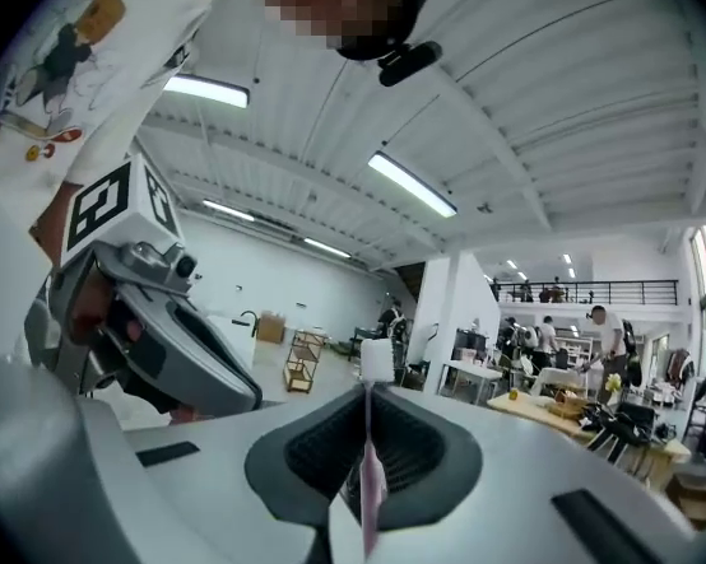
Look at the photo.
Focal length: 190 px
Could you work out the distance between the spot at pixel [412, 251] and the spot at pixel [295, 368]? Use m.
3.35
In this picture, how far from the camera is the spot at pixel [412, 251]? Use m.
4.19
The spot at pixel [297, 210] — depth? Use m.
3.91
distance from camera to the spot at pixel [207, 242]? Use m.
4.57
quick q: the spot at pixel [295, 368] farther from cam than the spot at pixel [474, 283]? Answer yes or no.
no
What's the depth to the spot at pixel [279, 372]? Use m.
2.89
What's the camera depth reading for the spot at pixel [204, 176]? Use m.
3.04
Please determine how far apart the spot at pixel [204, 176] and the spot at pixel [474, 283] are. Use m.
6.52
